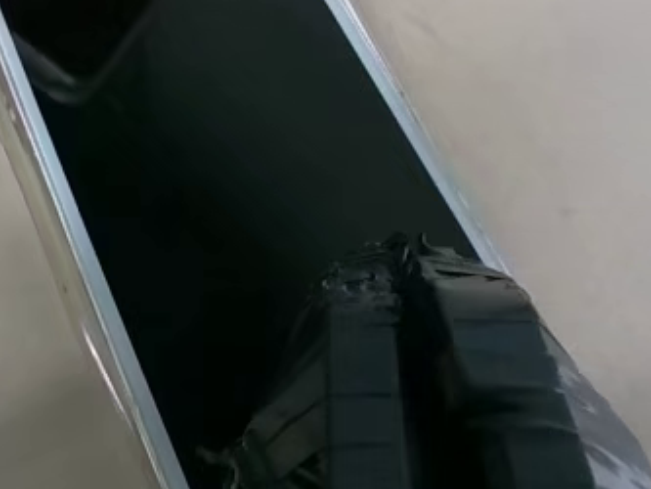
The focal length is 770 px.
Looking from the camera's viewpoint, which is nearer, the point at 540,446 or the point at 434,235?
the point at 540,446

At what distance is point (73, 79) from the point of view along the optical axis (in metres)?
0.117

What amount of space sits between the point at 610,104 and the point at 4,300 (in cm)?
10.8

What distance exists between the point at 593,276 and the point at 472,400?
7.0 centimetres

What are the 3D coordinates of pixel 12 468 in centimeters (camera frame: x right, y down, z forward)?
(-3.9, 2.8, 9.7)

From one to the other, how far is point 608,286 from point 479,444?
0.073m

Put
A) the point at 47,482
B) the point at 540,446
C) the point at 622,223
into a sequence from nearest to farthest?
the point at 540,446 < the point at 47,482 < the point at 622,223

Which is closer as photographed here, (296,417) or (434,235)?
(296,417)

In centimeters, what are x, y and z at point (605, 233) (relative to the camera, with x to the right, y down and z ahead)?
(4.7, -0.2, 12.9)

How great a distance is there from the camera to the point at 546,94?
139 mm

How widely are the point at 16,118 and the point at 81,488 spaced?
54 mm

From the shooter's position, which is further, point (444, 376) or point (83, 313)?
point (83, 313)

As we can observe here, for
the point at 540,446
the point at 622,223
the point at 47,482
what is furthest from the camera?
the point at 622,223

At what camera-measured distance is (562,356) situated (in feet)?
0.231

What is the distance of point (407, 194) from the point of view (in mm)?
121

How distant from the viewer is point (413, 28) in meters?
0.138

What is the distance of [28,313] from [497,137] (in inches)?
3.17

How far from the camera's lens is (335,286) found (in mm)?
79

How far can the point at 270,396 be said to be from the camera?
69 mm

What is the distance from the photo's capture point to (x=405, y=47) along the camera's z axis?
136mm

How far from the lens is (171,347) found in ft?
0.337

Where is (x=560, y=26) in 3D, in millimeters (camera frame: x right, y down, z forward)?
(45, -42, 146)

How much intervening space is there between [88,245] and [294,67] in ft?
0.148
